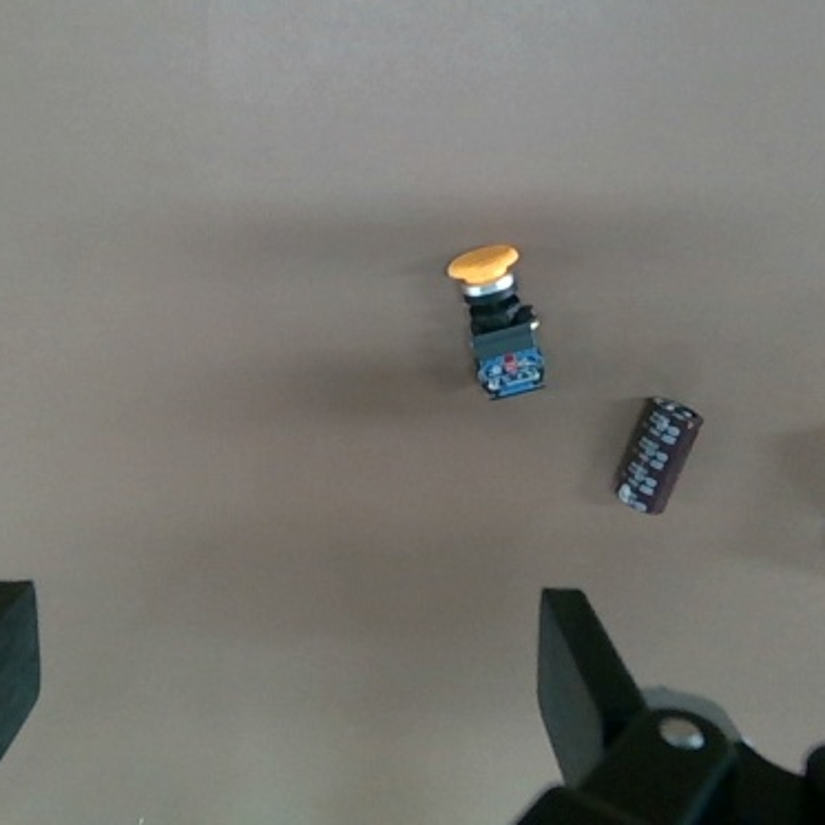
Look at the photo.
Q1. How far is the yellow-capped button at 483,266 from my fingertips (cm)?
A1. The yellow-capped button at 483,266 is 31.7 cm away.

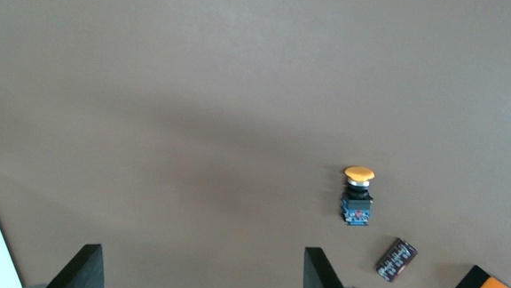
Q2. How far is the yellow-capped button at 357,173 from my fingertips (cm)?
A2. The yellow-capped button at 357,173 is 37.2 cm away.

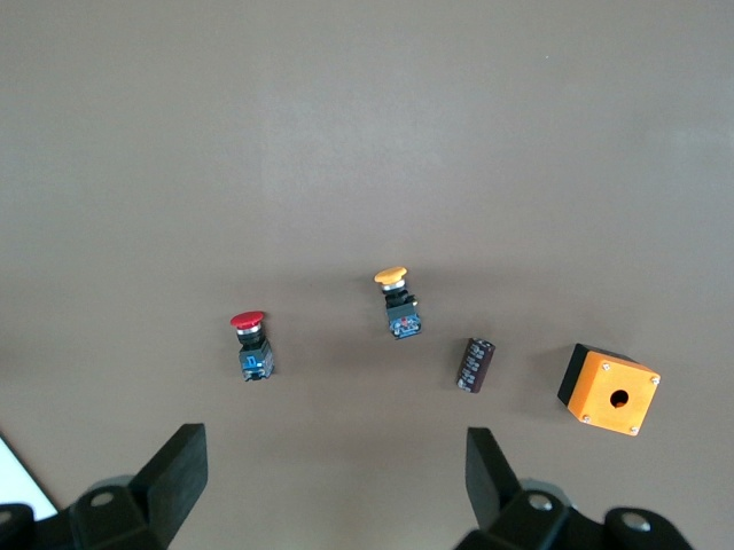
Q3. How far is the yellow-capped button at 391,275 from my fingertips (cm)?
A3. The yellow-capped button at 391,275 is 35.6 cm away.

